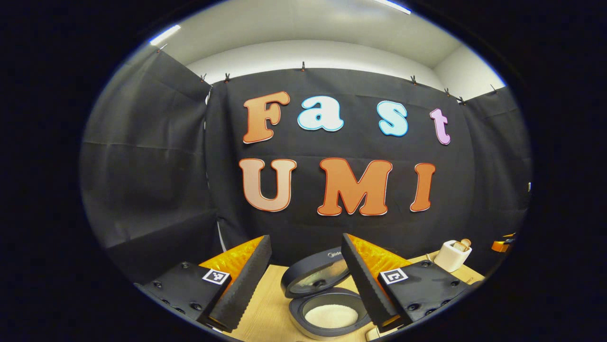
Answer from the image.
(1) Range to the spot at pixel <232, 94>, in inches? A rough figure will do. Digits only.
Solution: 31
(2) Quick one: depth of the spot at pixel <221, 239>, in inches? A rough figure will do. Digits only.
Solution: 32
(3) What's the depth of the spot at pixel <371, 267> in this frame, in inches? A rough figure will do. Digits only.
Solution: 3
(4) What's the as-the-crow-flies distance from the spot at pixel <359, 103> to the spot at pixel <371, 267>, in inches? A rough figure will do. Digits only.
Solution: 33
(5) the camera and the spot at pixel <359, 103> more than 38 inches apart? Return a boolean.
Solution: False
(6) Could you estimate how far the spot at pixel <421, 121> is from the camera, in inches? A rough figure will do. Digits only.
Solution: 26
(7) Guess how far the spot at pixel <292, 112> is from the lens. Measure in inches. A rough figure will do. Digits only.
Solution: 30
(8) Estimate the camera's range to the spot at pixel <427, 167>. Measure in inches. A rough figure will do. Digits only.
Solution: 26
